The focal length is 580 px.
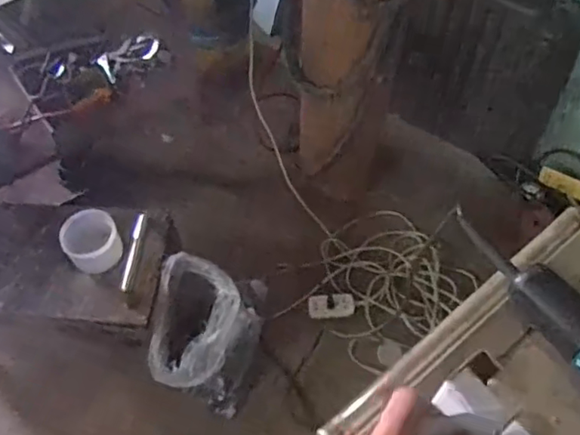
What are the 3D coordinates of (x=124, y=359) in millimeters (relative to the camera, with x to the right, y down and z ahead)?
(-373, 318, 1308)

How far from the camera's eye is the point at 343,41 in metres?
1.20

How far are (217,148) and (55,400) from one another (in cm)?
93.1

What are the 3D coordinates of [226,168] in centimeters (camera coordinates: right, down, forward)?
(-21.3, -16.7, 193.9)

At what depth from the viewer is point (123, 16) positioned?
1676 mm

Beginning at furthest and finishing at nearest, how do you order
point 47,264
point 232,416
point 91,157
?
point 91,157 → point 232,416 → point 47,264

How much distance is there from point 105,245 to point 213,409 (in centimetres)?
47.1

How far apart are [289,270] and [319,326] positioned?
0.539 ft

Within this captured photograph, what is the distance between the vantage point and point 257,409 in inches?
55.61

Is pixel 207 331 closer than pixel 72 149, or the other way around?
pixel 207 331

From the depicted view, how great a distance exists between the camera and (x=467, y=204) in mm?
1727

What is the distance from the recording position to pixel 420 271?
1574mm

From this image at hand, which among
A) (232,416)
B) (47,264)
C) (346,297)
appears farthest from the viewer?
(346,297)

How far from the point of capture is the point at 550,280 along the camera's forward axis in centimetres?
67.0

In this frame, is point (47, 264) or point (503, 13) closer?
point (47, 264)

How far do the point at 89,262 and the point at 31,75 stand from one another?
0.70 m

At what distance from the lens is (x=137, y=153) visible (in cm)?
180.0

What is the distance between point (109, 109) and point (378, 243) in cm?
87.9

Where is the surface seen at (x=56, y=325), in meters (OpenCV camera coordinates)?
(-0.521, 0.241, 1.287)

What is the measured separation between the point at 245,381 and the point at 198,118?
2.915 feet

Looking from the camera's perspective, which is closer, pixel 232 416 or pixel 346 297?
pixel 232 416

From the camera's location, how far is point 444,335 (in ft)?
2.61

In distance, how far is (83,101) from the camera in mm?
1655
